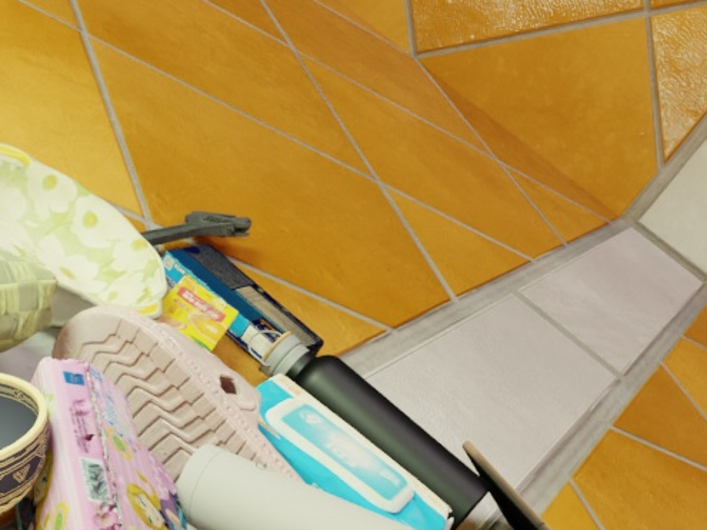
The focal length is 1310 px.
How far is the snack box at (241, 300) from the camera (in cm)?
117.8
